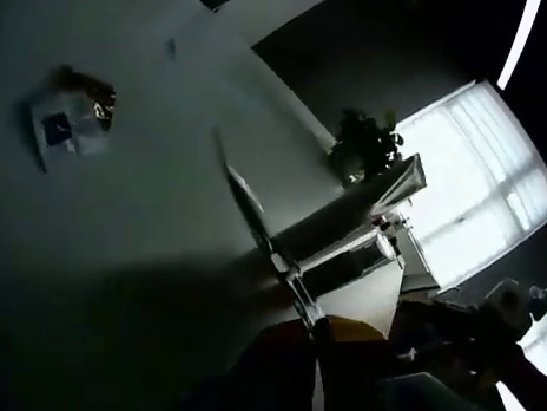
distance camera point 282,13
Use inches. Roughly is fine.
89 in.

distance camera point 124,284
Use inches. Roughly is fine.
5 in.

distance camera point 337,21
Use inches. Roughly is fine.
95 in.

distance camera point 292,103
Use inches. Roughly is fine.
41 in.

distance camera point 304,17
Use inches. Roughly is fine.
99 in.

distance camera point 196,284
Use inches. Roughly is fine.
7 in.

